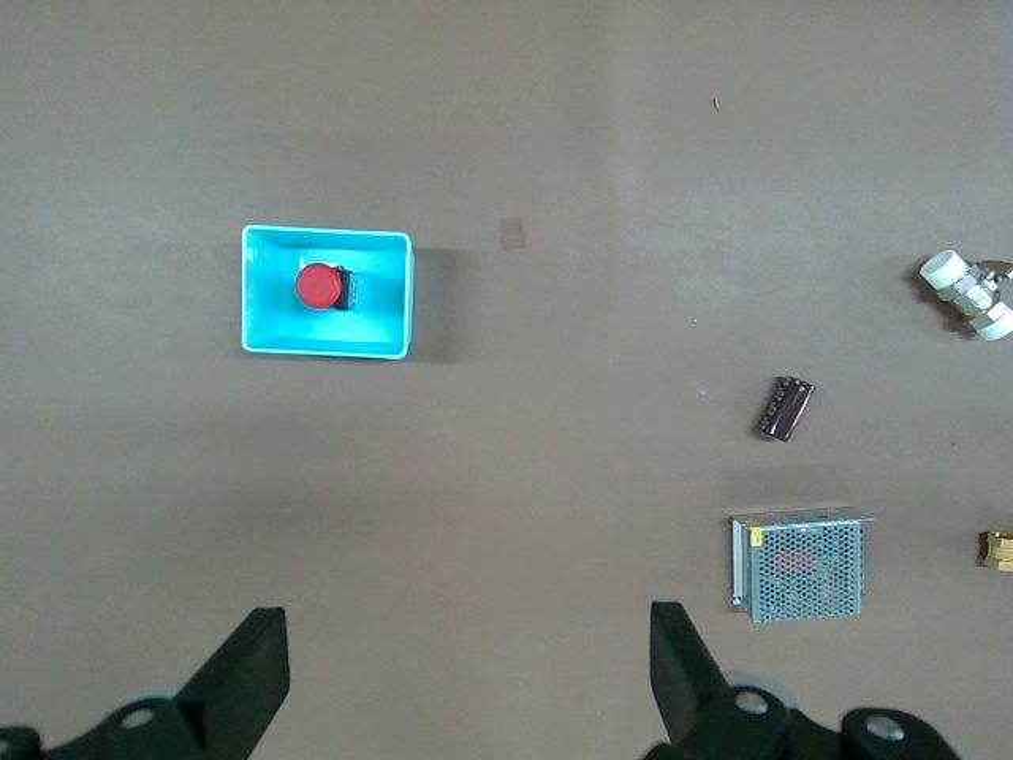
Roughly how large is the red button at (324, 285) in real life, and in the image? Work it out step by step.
True size ≈ 3.7 cm
Edges: (296, 285), (341, 285)
Size in pixels = 341 − 296 = 45 px
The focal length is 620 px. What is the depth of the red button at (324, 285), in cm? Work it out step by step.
Distance from the camera = focal length × true size / size in pixels = 620 × 3.7 / 45 = 51.0 cm
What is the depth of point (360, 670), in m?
0.64
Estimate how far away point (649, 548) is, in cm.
63.0
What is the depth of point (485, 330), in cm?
60.1
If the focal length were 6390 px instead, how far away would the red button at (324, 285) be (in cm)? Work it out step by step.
Distance from the camera = focal length × true size / size in pixels = 6390 × 3.7 / 45 = 525.4 cm
